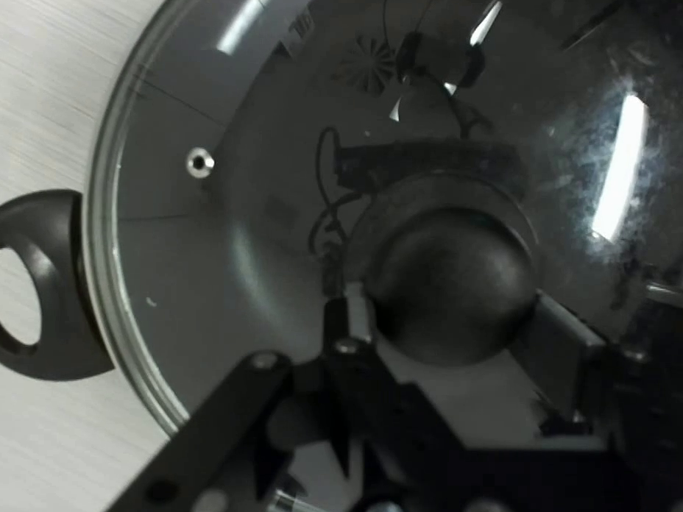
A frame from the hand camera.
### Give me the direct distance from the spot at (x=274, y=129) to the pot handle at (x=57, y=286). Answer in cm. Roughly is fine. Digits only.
11

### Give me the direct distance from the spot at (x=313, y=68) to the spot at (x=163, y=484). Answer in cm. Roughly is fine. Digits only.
16

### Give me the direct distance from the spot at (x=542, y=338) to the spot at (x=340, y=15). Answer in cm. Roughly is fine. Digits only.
14

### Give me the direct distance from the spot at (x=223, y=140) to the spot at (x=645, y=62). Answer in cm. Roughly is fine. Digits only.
16

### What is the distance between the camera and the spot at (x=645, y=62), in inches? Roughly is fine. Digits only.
8

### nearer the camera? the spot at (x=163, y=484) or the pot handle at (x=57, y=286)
spot at (x=163, y=484)

